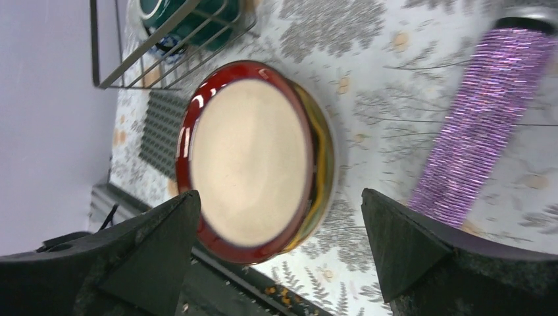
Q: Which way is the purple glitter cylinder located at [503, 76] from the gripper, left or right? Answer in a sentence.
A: The purple glitter cylinder located at [503, 76] is positioned to the gripper's right.
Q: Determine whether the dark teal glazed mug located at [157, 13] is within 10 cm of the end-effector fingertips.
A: nope
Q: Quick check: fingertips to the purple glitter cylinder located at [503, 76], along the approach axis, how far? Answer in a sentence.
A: To be level with the purple glitter cylinder located at [503, 76], the gripper must still advance 6.8 cm.
